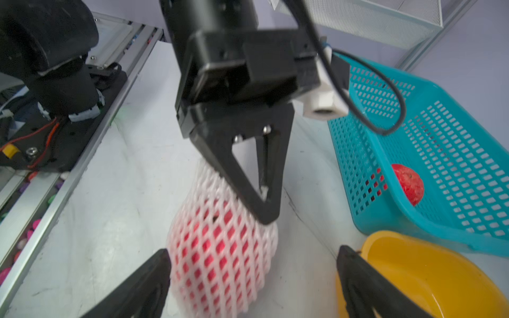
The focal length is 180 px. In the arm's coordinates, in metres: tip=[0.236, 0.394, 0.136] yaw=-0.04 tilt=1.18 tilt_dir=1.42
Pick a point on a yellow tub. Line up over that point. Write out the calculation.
Yellow tub: pixel (432, 274)
Where the gripper would land: (240, 268)
Offset right in the image ≈ 0.254 m
Offset up in the image ≈ 0.016 m, after correcting for the viewing angle (in raw pixels, the point is below the landing spot)
Image right, in the arm's axes = (cos(yaw), sin(yaw)) = (cos(-0.04), sin(-0.04)) = (0.999, -0.040)
Image up, in the arm's axes = (-sin(yaw), cos(yaw)) = (0.040, 0.999)
Move = offset right · image right + offset up · image up = 0.254 · (0.999, -0.040) + 0.016 · (0.040, 0.999) = (0.254, 0.006) m
Goal = tip + move = (0.236, 0.394) + (0.254, 0.006) = (0.490, 0.400) m
Distance to move = √(0.254² + 0.006²) = 0.254 m
Already lined up (within 0.02 m)? 0.254 ≥ 0.02, so no
